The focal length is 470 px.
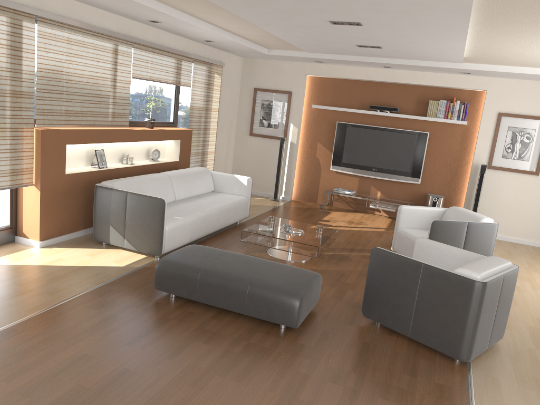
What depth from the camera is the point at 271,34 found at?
6081 millimetres

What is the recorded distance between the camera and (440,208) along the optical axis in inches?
235

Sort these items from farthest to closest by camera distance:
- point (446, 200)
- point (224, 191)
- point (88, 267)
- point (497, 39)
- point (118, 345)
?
point (446, 200) → point (224, 191) → point (497, 39) → point (88, 267) → point (118, 345)

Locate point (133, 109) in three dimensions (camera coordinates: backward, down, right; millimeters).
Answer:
(-6368, -1260, -1864)

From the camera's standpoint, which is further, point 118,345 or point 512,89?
point 512,89

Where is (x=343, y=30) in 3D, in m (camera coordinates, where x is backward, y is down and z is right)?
(-4.74, -1.75, 0.75)

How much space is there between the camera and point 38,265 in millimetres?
4326

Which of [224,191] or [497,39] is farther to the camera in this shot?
[224,191]

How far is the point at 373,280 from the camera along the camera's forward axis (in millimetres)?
3816

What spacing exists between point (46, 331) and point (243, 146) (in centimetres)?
615

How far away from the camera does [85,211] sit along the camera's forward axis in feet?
17.5

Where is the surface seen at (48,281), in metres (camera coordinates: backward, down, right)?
(-4.01, 0.68, -1.90)

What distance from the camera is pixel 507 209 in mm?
7455

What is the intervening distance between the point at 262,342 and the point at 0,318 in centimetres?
186

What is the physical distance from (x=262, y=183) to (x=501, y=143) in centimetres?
412

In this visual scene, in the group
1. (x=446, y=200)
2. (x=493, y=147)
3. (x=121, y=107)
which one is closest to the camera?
(x=121, y=107)

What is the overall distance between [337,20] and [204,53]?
11.6ft

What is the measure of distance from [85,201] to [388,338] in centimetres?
361

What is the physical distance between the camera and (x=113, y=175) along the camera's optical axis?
5693 millimetres

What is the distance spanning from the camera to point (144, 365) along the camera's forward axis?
2.93 metres

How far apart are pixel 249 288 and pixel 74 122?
2.88m

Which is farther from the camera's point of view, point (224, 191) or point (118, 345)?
point (224, 191)

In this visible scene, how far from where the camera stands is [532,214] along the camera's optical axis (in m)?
7.34
